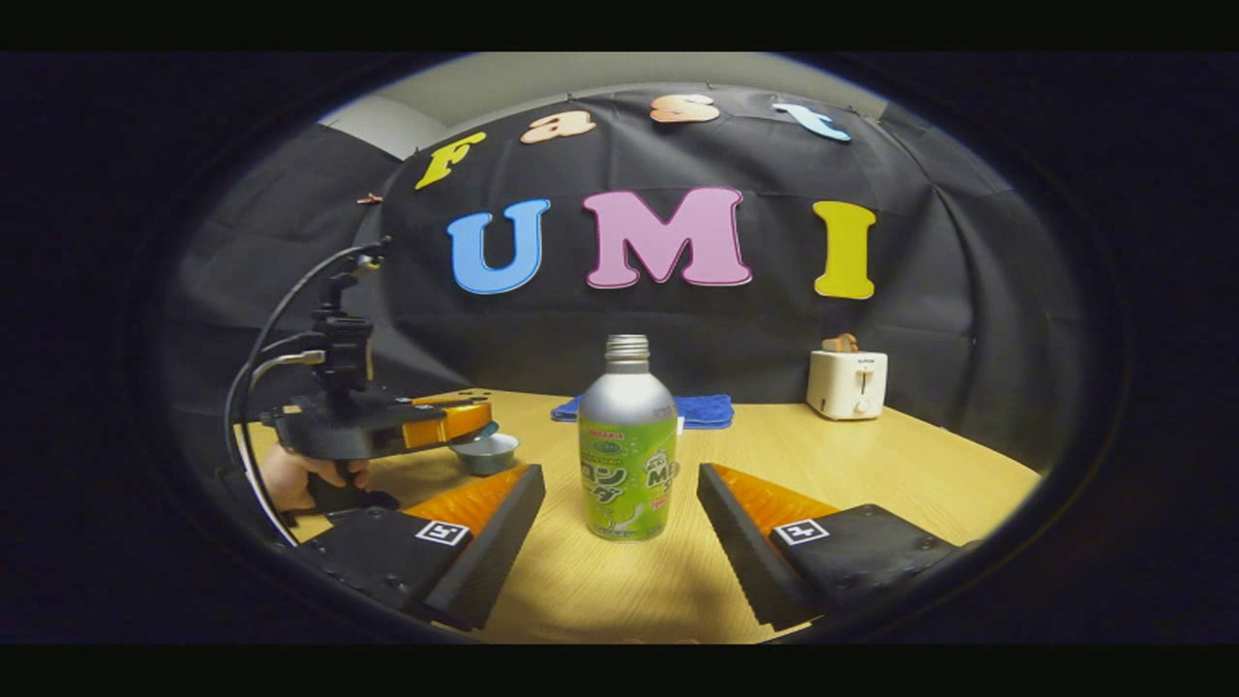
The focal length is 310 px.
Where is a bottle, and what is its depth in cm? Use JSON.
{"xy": [625, 412], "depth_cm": 16.3}
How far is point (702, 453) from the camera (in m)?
0.39
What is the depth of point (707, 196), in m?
0.55
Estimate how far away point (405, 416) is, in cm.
18.2
